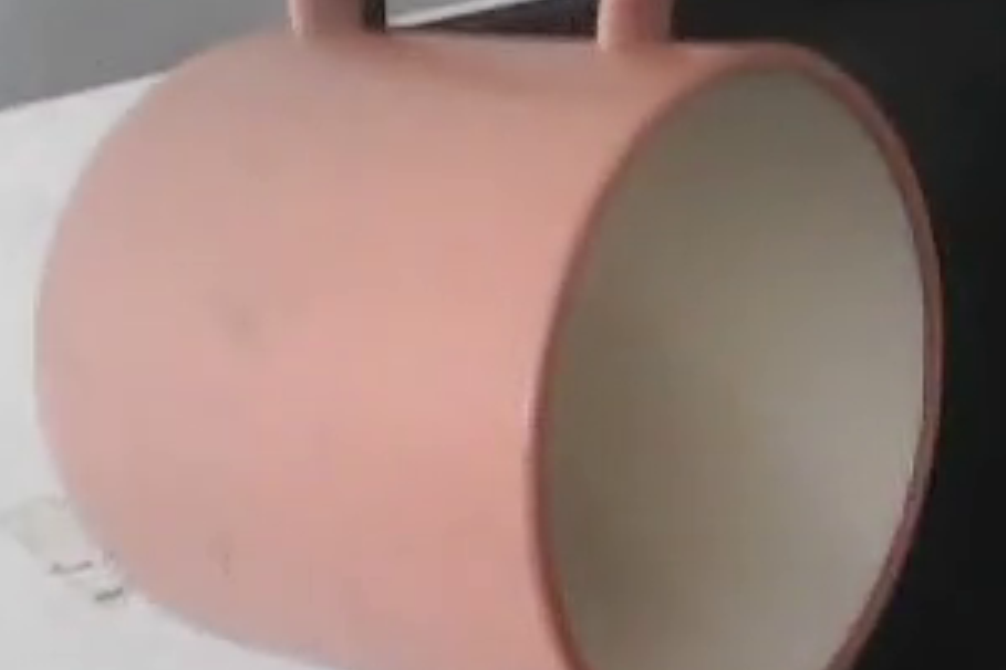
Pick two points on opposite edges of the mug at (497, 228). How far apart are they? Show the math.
True span ≈ 11.1 cm
Edge pixels: (129, 111), (936, 368)
Span in the image = √((936 - 129)² + (368 - 111)²) = 847 px
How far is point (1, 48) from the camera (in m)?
0.696
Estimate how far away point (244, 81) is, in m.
0.207
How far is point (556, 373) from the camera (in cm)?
16.2
